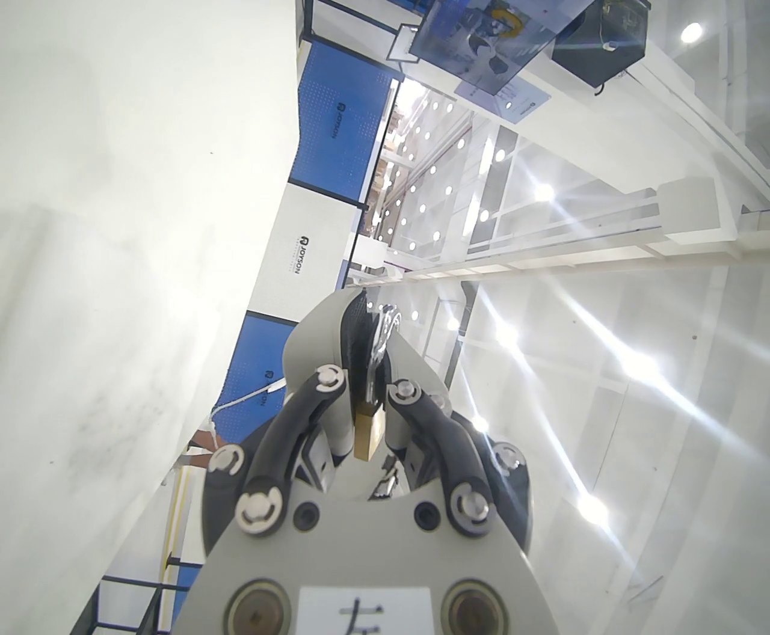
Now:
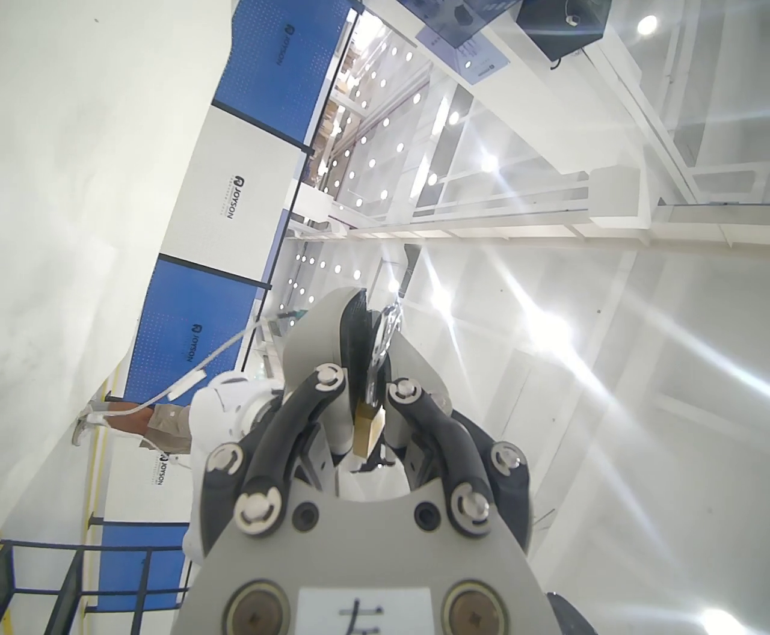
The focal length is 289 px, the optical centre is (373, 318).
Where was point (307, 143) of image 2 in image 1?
[361, 200]
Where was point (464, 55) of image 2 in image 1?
[503, 98]
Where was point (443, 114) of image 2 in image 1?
[489, 154]
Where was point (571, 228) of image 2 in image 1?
[645, 248]
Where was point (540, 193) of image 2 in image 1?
[604, 216]
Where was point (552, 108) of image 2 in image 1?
[603, 131]
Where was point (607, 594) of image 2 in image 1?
out of view
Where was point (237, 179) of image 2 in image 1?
[302, 239]
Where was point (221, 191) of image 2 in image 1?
[289, 251]
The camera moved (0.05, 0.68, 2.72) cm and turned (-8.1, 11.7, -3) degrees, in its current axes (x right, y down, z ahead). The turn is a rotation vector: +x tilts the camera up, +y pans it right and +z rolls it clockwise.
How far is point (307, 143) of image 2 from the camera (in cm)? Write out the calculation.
In image 1: (361, 200)
Lens distortion: small
Without the rotation = (361, 200) rotated by (8.1, -11.7, 3) degrees = (305, 142)
Parallax in x = 305 - 307 = -2 px, too small to triangulate
Estimated depth ≈ 278.4 cm
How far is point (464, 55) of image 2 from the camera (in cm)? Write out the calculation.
In image 1: (503, 98)
Lens distortion: too large to triangulate
Estimated depth ≈ 273.7 cm
